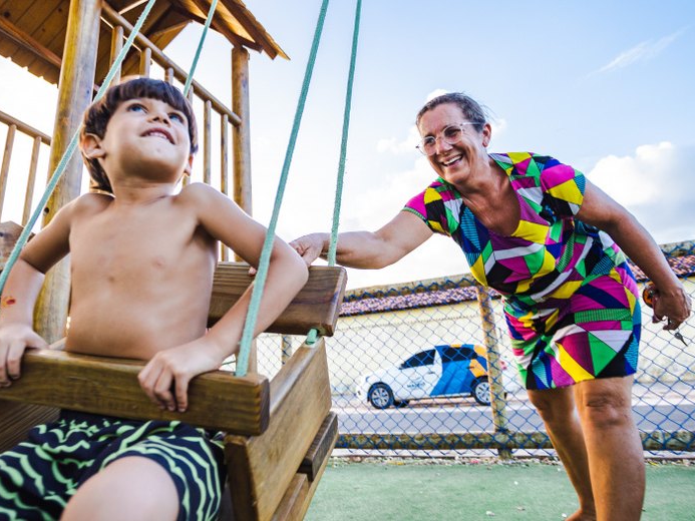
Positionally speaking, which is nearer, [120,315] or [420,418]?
[120,315]

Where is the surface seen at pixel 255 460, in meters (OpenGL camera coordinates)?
(-0.14, -0.30, -0.63)

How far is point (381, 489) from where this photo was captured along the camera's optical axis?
2656 millimetres

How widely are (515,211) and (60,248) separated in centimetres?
161

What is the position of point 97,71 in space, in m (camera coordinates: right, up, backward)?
(-2.53, 1.92, -4.21)

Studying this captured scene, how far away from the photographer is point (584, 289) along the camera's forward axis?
1.69 metres

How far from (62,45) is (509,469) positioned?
17.6 ft

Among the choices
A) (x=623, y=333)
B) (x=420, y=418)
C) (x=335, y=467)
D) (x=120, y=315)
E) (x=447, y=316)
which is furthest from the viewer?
(x=447, y=316)

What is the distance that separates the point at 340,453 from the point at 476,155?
11.4ft

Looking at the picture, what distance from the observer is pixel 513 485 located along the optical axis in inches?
101

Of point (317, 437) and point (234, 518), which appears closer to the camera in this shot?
point (234, 518)

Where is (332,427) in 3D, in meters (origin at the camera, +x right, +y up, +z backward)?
(-0.04, -0.42, -1.09)

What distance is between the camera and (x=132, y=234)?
41.8 inches

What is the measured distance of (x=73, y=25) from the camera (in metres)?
2.17

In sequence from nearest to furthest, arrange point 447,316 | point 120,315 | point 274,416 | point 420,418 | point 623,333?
point 274,416 → point 120,315 → point 623,333 → point 420,418 → point 447,316

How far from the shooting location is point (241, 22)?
356 centimetres

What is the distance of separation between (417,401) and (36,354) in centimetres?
1214

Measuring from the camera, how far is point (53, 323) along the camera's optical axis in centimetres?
167

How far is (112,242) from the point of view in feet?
3.50

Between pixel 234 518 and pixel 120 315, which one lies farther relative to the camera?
pixel 120 315

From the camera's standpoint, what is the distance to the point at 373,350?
15.9 metres

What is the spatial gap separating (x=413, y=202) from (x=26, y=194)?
3184 millimetres

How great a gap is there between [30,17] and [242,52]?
6.38 ft
